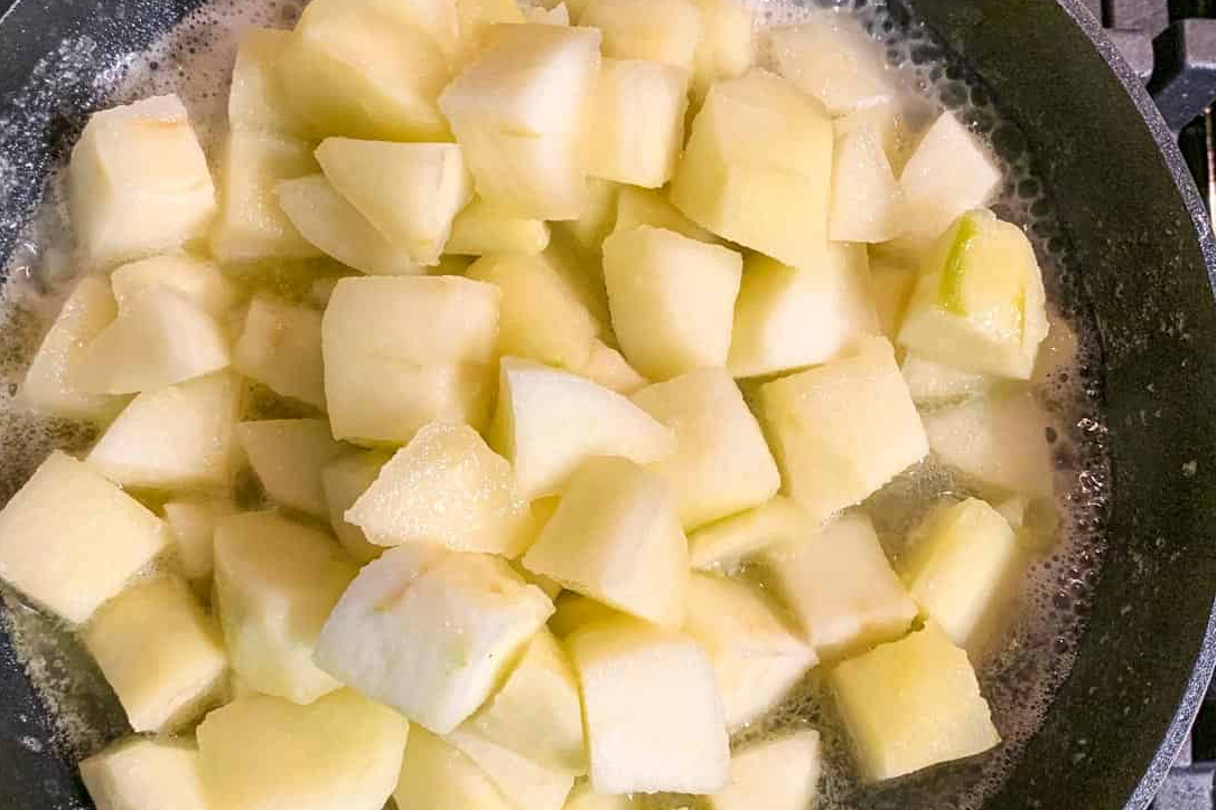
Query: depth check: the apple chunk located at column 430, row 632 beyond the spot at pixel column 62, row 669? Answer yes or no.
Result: no
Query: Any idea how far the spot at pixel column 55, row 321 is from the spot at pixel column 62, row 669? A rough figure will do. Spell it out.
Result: seven centimetres
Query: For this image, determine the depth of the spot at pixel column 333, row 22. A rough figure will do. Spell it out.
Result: forty centimetres
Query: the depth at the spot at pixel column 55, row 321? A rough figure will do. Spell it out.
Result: forty-three centimetres
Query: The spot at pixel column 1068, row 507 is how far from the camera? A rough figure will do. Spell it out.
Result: forty-four centimetres
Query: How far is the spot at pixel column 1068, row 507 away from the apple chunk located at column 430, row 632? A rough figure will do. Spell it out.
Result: fifteen centimetres
